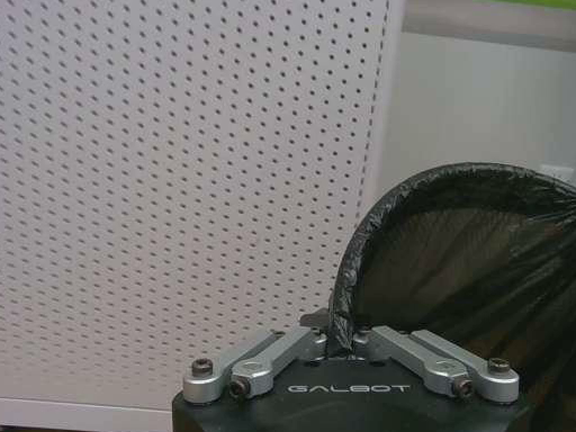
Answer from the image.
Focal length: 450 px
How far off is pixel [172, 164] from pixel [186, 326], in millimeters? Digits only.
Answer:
219
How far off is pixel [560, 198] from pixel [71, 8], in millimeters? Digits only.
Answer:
528
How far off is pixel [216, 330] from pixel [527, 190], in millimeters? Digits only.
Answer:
459
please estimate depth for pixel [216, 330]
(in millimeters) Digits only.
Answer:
604
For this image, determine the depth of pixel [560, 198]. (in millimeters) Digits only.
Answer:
246
